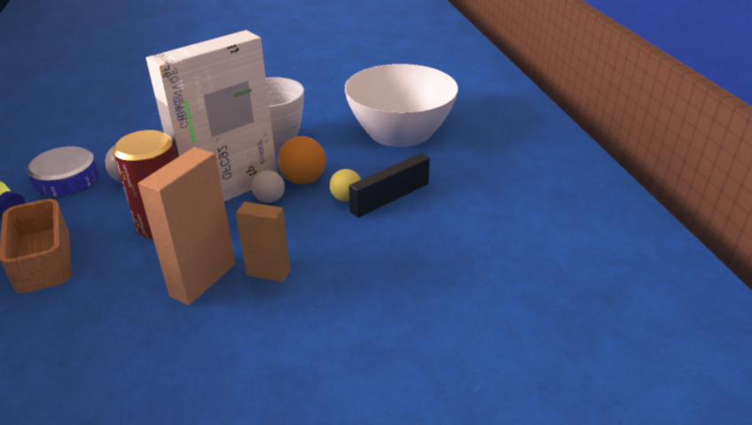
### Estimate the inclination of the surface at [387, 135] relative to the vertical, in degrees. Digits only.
30

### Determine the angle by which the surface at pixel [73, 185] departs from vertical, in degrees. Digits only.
0

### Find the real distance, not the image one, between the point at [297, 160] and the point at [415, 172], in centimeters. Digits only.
15.7

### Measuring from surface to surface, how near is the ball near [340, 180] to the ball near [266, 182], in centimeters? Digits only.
6.0

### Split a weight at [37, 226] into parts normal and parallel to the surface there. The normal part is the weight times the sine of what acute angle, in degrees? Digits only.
0

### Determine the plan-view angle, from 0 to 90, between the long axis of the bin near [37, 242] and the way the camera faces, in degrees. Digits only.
23

